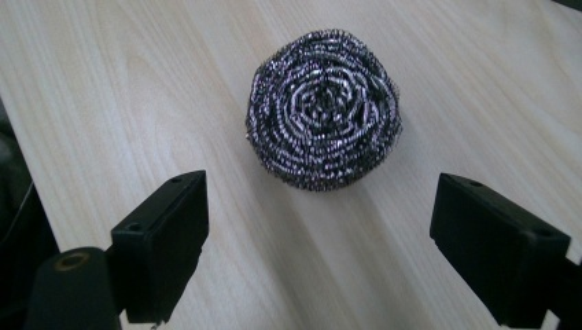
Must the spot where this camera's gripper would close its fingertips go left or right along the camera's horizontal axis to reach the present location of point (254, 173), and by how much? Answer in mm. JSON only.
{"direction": "left", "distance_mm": 26}

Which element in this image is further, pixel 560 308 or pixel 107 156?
pixel 107 156

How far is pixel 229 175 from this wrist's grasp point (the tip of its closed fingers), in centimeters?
4.7

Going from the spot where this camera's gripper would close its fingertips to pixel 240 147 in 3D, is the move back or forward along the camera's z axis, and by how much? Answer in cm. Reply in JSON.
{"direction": "forward", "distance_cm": 3.1}

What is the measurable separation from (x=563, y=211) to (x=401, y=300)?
0.269ft

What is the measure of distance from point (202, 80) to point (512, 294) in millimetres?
145

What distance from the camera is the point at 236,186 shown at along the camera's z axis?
140 mm

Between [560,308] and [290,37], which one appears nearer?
[560,308]

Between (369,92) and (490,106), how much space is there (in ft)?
0.244

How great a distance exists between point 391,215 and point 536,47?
108 mm

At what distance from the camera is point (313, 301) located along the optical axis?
5.14 inches

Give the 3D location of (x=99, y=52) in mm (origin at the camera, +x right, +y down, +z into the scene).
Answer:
(-100, -59, 155)

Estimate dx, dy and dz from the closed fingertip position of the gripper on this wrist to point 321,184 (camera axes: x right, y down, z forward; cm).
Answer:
(0.3, -0.1, 0.0)

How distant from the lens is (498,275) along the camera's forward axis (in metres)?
0.069

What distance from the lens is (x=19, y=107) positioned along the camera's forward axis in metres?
0.152

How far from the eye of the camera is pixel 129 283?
6.4cm

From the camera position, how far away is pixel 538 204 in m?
0.132

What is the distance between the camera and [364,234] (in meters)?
0.134

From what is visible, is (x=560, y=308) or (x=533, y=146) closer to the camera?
(x=560, y=308)

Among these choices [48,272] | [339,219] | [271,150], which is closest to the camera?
[48,272]

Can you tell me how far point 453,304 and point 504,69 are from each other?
11.2 cm

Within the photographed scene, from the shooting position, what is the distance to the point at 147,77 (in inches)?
5.97

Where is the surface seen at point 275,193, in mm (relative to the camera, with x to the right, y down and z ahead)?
(-7, 13, 139)

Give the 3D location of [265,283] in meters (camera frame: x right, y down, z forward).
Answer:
(-0.011, 0.053, 0.133)

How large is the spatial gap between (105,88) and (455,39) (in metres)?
0.178

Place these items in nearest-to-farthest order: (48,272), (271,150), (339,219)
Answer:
(48,272), (271,150), (339,219)

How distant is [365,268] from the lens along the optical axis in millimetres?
131
